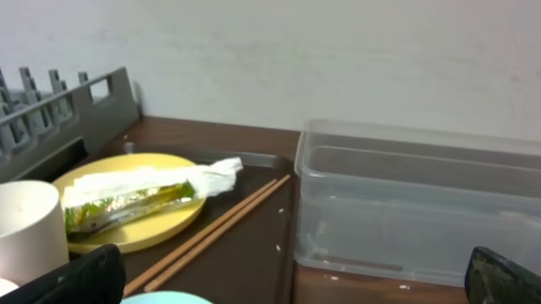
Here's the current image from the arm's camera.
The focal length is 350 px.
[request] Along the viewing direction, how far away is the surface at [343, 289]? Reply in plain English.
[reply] The z-distance from the camera to the surface at [343, 289] is 0.316 metres.
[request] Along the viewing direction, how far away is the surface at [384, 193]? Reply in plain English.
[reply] The z-distance from the camera to the surface at [384, 193] is 0.294 metres.
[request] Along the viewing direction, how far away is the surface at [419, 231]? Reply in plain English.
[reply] The z-distance from the camera to the surface at [419, 231] is 0.307 metres.
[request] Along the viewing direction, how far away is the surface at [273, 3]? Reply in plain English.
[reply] The z-distance from the camera to the surface at [273, 3] is 0.546 metres.
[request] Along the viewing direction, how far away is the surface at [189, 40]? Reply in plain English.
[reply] The z-distance from the camera to the surface at [189, 40] is 0.598 metres.
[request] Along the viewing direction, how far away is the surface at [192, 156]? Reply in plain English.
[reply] The z-distance from the camera to the surface at [192, 156] is 0.529 metres.
